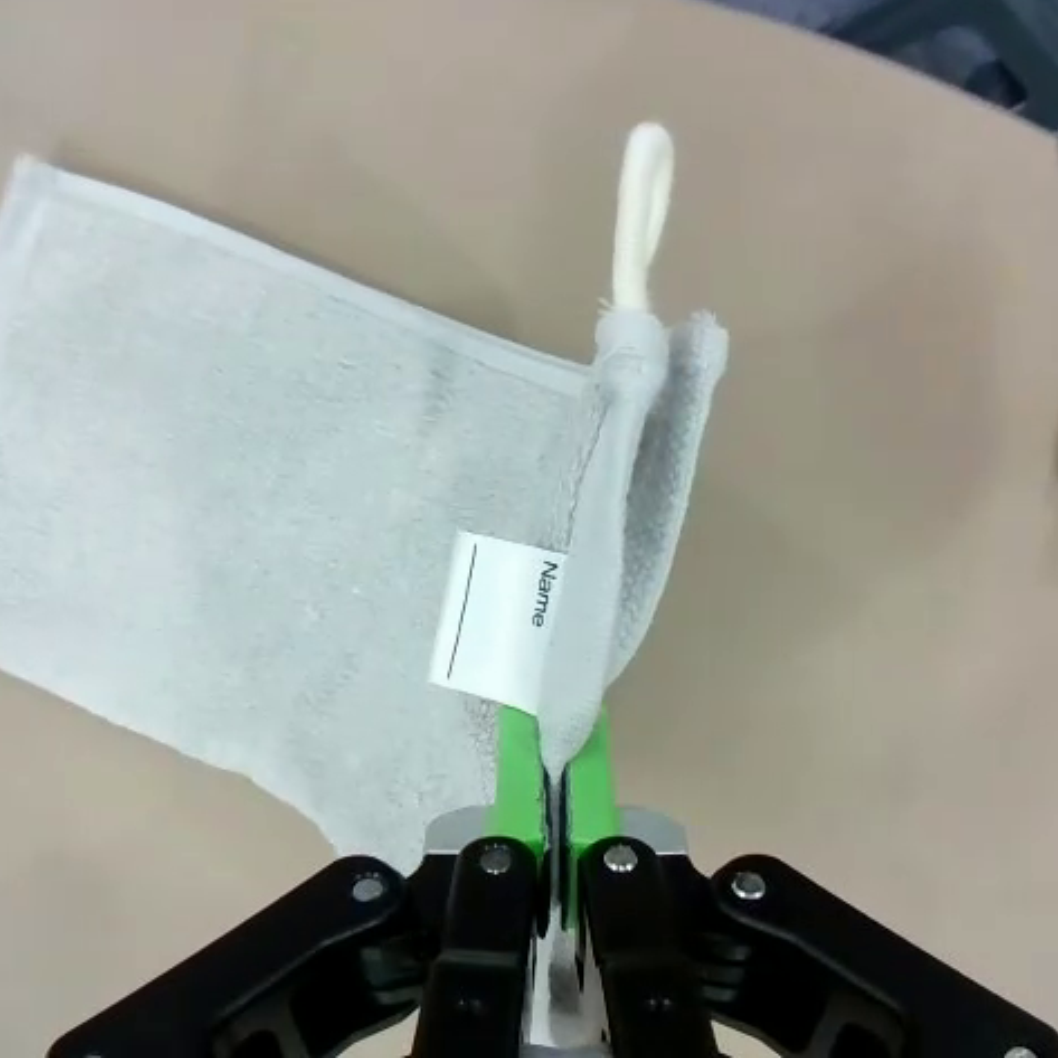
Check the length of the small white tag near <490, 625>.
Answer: The actual length of the small white tag near <490, 625> is close to 0.028 m.
